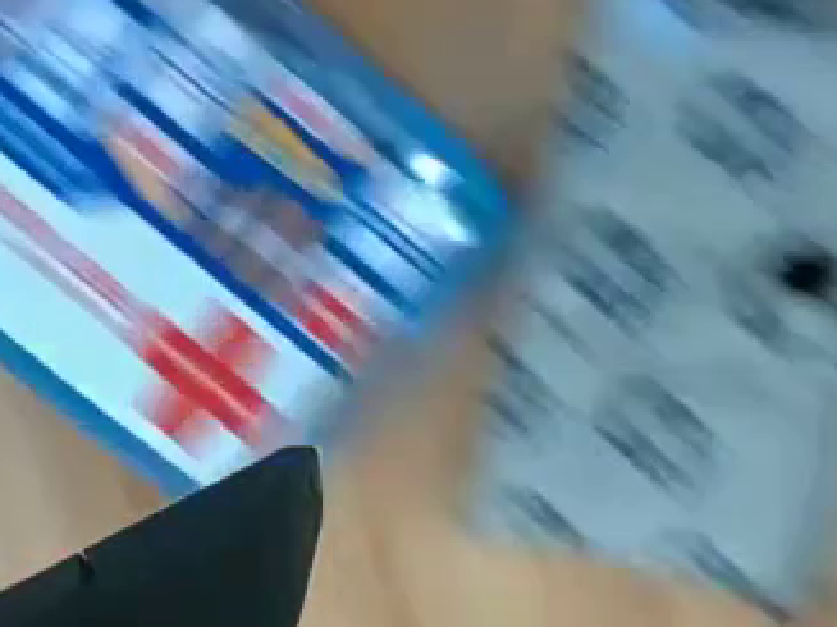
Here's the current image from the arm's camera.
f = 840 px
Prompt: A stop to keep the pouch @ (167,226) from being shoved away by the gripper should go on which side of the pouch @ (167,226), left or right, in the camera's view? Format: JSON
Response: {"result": "left"}

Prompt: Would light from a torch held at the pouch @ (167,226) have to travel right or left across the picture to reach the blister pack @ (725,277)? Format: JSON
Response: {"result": "right"}

